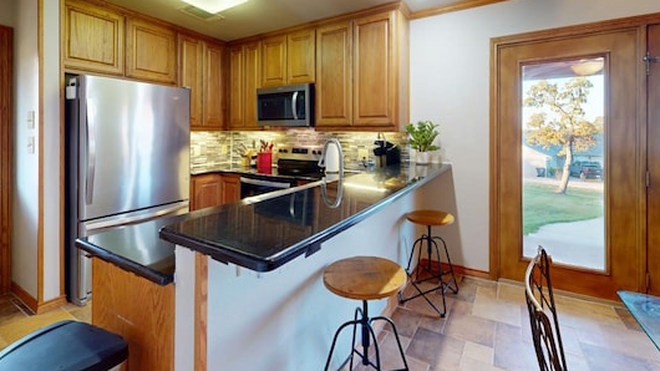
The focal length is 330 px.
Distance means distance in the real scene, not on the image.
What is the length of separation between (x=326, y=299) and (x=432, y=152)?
6.41 ft

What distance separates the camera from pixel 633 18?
220cm

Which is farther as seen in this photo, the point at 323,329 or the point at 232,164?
the point at 232,164

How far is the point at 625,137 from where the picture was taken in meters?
2.29

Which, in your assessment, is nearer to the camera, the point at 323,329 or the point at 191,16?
the point at 323,329

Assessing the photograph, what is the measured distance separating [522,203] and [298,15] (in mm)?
2732

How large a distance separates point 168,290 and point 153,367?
305 mm

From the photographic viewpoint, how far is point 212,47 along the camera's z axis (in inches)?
160

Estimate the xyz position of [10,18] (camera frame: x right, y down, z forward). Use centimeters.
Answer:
(-253, -134, 282)

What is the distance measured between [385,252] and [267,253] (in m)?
1.57

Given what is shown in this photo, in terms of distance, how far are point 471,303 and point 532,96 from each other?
5.76 feet

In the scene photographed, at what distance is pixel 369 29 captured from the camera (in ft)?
9.97

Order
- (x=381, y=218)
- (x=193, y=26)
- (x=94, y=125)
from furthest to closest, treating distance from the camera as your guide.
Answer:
(x=193, y=26) → (x=94, y=125) → (x=381, y=218)

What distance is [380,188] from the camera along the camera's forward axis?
1859 millimetres

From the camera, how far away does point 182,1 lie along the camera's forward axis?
298 cm

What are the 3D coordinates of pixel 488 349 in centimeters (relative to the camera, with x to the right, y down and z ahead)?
(97, 98, 199)

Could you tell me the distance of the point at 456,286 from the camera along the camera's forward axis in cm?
279

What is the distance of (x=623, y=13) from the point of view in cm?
223

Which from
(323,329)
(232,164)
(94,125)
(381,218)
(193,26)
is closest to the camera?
(323,329)

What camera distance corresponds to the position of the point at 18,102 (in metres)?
2.81

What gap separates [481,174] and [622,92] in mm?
1172

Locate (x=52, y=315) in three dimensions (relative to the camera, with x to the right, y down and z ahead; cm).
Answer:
(-196, 92, 260)

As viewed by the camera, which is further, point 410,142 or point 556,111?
point 410,142
